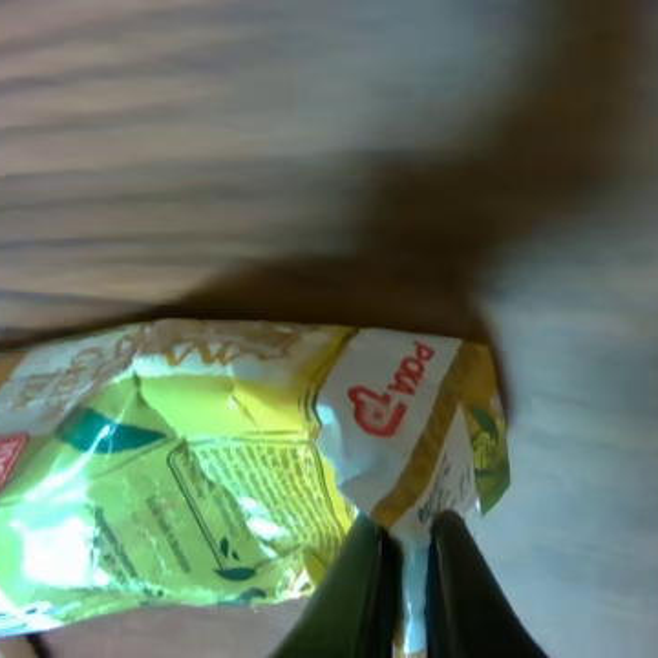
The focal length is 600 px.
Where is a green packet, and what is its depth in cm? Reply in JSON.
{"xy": [141, 465], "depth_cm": 10.7}
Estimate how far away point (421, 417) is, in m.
0.094
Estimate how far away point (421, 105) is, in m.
0.096
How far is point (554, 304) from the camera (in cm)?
11.1
